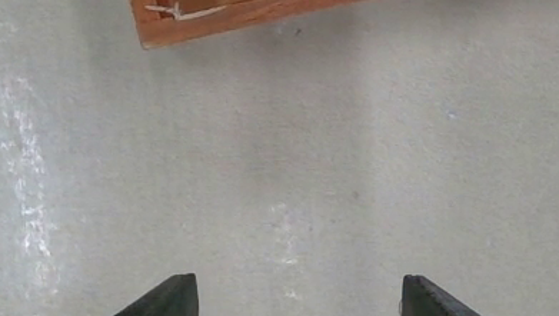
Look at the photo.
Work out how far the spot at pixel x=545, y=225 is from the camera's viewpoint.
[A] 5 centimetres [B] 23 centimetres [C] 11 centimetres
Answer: B
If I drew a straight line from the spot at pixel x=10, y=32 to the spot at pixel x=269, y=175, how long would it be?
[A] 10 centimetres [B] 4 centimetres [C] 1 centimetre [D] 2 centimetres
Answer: A
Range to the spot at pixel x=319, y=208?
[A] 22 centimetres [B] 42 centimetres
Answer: A
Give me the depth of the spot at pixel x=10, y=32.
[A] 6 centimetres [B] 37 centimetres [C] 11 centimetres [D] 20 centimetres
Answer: D
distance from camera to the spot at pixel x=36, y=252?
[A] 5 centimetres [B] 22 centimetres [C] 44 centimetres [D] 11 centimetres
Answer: B
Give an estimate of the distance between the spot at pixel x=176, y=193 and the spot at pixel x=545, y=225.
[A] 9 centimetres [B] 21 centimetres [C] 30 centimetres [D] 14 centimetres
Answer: D
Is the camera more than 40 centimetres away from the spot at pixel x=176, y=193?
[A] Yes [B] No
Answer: B
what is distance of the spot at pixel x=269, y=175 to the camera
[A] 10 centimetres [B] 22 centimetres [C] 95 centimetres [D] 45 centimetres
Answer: B
